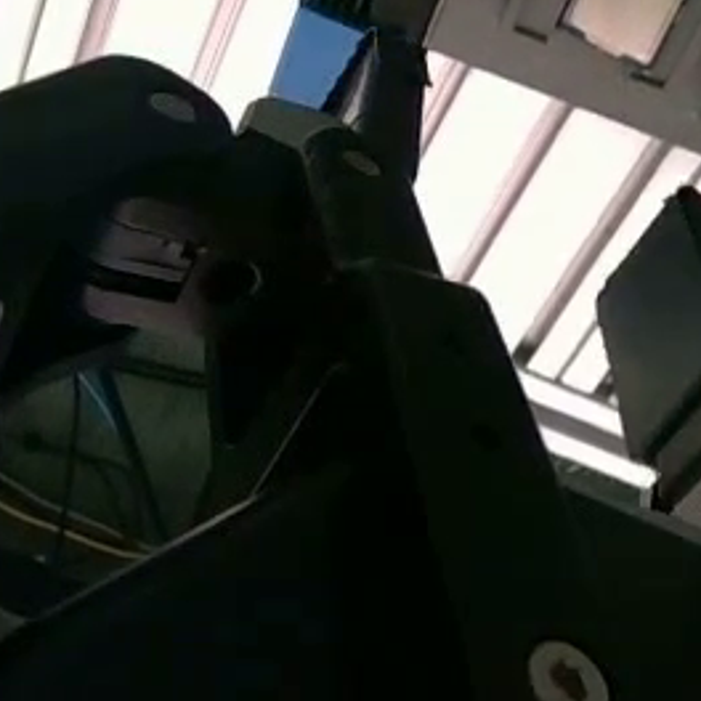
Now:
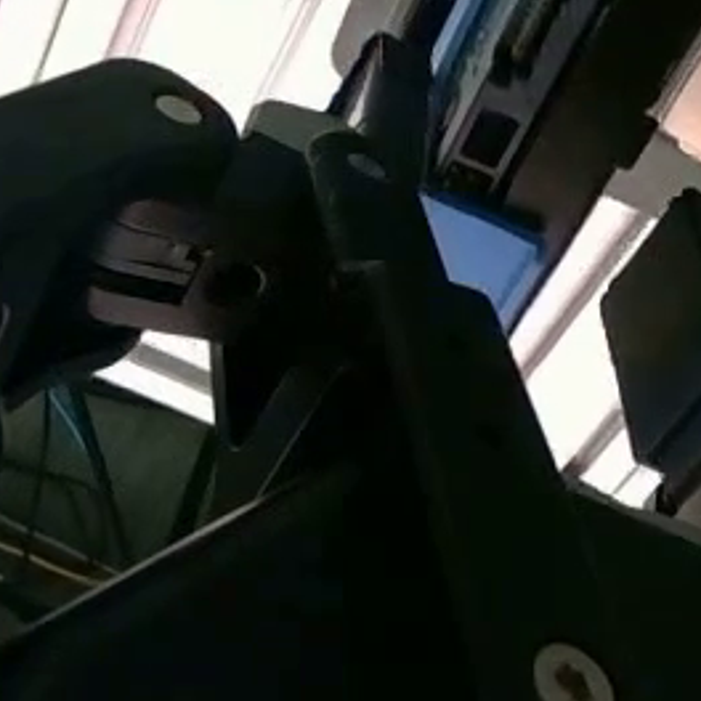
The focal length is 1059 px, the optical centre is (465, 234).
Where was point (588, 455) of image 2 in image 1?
[540, 332]
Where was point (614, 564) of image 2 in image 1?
on the gripper
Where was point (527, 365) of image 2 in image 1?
[478, 249]
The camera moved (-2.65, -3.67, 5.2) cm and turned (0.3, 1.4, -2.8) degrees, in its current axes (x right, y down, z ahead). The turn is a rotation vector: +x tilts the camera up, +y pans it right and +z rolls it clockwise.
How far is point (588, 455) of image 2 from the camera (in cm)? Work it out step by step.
Match in image 1: (540, 332)
Lens distortion: small
Corrected for the turn = (540, 332) rotated by (-0.3, -1.4, 2.8) degrees = (509, 340)
Disparity in y = 340 - 455 = -115 px
Pixels from centre = 340 - 234 = 106 px
Depth = (focal length * move down - pixels from centre * move ahead) / disparity = (1059 * (-3.67) - 106 * 5.2) / (-115) = (-3886.53 - 551.2) / (-115) = -4437.73 / (-115) = 38.6 cm
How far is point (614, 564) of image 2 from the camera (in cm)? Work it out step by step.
Match in image 1: it moves with the camera, so can't triangulate
Depth by eye ~ 8.6 cm
